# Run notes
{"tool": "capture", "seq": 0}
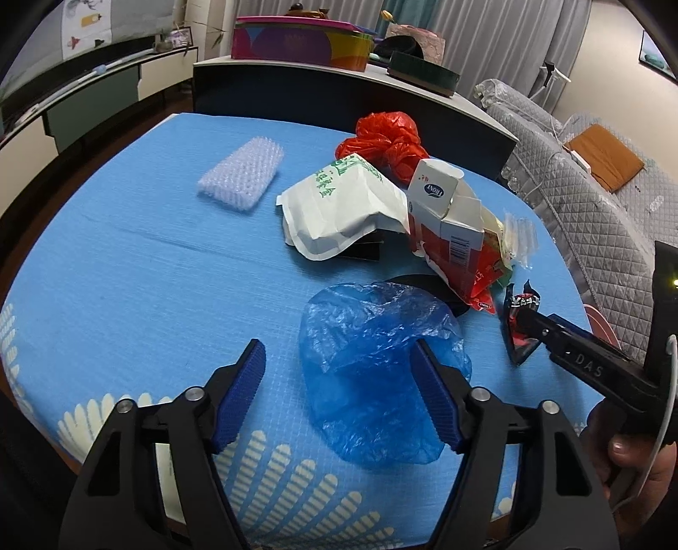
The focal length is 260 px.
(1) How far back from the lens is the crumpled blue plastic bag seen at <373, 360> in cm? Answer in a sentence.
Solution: The crumpled blue plastic bag seen at <373, 360> has a depth from the camera of 11.2cm.
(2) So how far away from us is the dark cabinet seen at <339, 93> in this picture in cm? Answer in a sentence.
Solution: Along the camera's viewing axis, the dark cabinet seen at <339, 93> is 33.5cm out.
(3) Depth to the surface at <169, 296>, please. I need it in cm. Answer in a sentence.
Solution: Relative to the camera, the surface at <169, 296> sits at a depth of 15.4cm.
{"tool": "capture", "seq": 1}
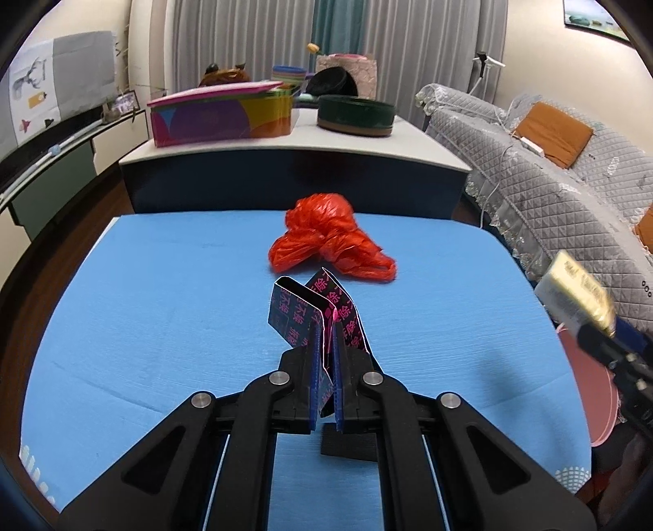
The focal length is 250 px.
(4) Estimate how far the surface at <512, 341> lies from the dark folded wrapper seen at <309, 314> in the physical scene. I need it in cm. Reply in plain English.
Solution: Straight-line distance, the dark folded wrapper seen at <309, 314> to the surface at <512, 341>: 25.9cm.
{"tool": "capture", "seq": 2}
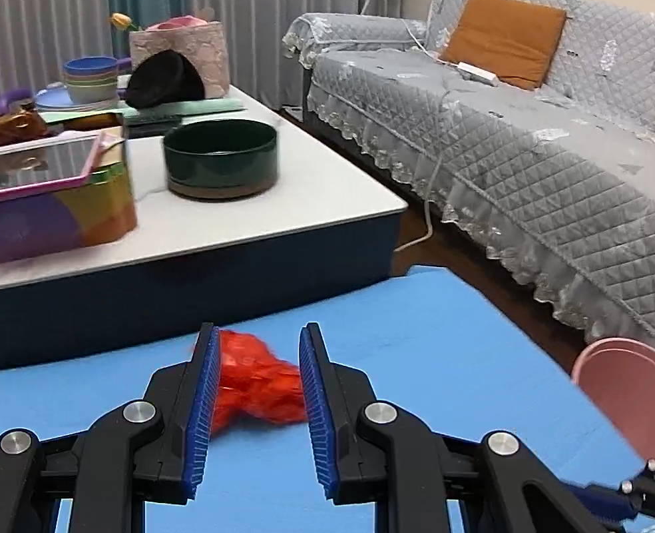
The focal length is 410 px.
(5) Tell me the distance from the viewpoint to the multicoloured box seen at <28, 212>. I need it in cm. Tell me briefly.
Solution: The multicoloured box seen at <28, 212> sits 30.1cm from the camera.
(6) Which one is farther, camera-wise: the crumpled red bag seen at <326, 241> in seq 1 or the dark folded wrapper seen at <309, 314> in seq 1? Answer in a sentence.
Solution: Checking the crumpled red bag seen at <326, 241> in seq 1 against the dark folded wrapper seen at <309, 314> in seq 1, the farther from the camera turns out to be the crumpled red bag.
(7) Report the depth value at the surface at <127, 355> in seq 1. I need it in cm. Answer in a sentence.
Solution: The z-distance from the camera to the surface at <127, 355> in seq 1 is 17.8cm.
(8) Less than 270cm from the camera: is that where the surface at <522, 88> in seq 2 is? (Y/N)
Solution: Y
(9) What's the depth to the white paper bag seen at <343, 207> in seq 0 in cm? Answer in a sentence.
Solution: The scene depth at the white paper bag seen at <343, 207> in seq 0 is 17.8cm.
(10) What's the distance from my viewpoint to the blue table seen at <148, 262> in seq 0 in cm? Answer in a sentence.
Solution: Seen from the camera, the blue table seen at <148, 262> in seq 0 lies at a depth of 16.4cm.
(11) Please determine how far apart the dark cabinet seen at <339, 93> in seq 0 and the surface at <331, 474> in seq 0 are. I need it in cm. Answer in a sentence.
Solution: Between the dark cabinet seen at <339, 93> in seq 0 and the surface at <331, 474> in seq 0, the distance is 45.0cm.
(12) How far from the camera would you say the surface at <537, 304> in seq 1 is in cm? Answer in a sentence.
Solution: The estimated depth of the surface at <537, 304> in seq 1 from the camera is 27.2cm.
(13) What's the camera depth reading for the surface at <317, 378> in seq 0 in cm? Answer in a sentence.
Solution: The surface at <317, 378> in seq 0 lies at roughly 11.8cm from the camera.
